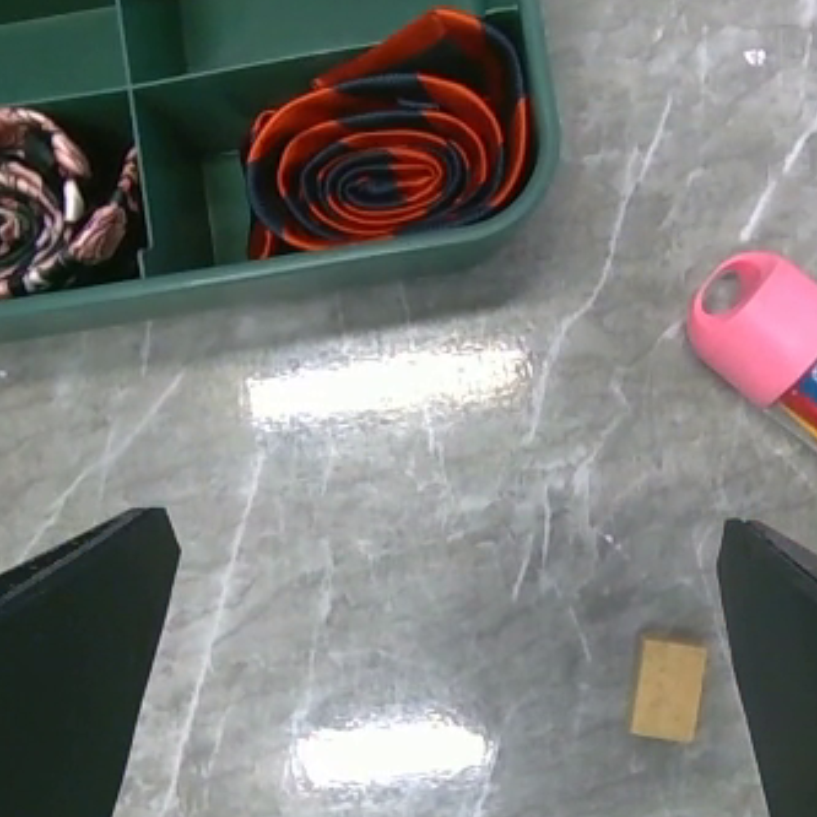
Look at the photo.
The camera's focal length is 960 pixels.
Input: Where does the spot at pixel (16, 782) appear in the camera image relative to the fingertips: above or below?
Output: In the camera image, the spot at pixel (16, 782) is below the fingertips.
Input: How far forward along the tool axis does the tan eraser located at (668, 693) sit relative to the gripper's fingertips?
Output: The forward offset of the tan eraser located at (668, 693) from the gripper's fingertips along the approach axis is 55 mm.
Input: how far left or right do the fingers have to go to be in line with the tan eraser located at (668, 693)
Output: The side-to-side move that centers the gripper on the tan eraser located at (668, 693) is 68 mm to the right.
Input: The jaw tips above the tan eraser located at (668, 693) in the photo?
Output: Yes.
